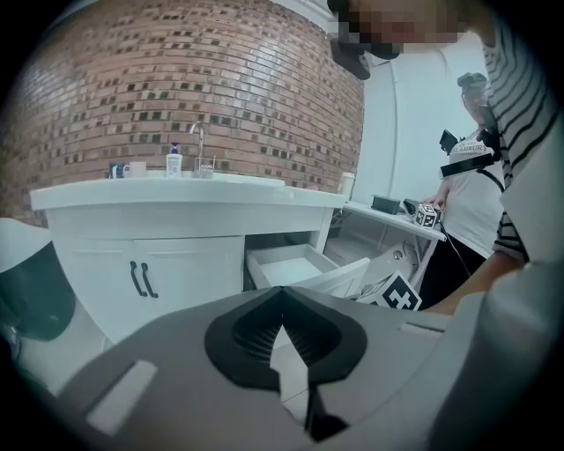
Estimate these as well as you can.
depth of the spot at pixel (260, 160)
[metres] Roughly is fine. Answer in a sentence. The spot at pixel (260, 160) appears at a camera distance of 0.76 m.
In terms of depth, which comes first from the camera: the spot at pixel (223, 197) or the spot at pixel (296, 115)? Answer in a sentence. Looking at the spot at pixel (223, 197) and the spot at pixel (296, 115), the camera sits closer to the spot at pixel (223, 197).
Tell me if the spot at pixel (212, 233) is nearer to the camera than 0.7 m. Yes.
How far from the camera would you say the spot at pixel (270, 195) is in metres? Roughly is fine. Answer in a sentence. The depth at the spot at pixel (270, 195) is 0.32 m.
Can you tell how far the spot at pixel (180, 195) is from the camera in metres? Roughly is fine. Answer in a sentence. The distance from the camera to the spot at pixel (180, 195) is 0.22 m.
